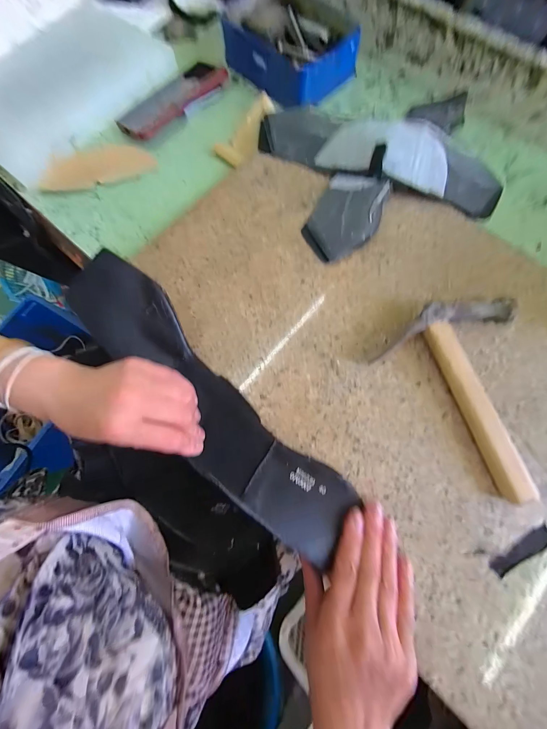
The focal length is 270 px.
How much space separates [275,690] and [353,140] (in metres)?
1.283

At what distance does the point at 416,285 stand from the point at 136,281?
28.6 centimetres

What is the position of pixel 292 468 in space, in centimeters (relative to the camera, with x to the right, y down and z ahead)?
(1.8, 9.7, 25.0)

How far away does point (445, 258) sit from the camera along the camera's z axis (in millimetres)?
302

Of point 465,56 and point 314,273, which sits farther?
point 465,56

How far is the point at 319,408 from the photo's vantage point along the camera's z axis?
26.6cm

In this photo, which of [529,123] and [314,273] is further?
[529,123]

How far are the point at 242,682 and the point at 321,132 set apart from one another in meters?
1.380

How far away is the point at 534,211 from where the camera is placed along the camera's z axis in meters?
0.338

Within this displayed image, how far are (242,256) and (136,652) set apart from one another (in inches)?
13.69

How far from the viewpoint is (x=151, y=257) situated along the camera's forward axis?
31.6cm

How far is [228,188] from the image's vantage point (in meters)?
0.342

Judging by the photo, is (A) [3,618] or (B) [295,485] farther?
(B) [295,485]

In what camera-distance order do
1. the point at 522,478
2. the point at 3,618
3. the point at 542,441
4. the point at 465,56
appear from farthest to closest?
the point at 465,56, the point at 542,441, the point at 522,478, the point at 3,618

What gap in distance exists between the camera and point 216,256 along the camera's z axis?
31.1 centimetres

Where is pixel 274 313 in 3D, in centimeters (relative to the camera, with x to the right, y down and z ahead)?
(0.1, -5.5, 29.1)

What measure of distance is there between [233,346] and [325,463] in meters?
0.149

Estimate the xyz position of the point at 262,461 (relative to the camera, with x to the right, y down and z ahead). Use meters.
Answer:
(-0.010, 0.090, 0.248)

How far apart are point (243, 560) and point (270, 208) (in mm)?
390

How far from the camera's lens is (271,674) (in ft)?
2.647

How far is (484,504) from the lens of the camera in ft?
0.783

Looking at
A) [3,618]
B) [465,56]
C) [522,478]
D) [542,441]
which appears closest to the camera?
[3,618]

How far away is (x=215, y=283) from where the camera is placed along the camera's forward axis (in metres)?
0.304
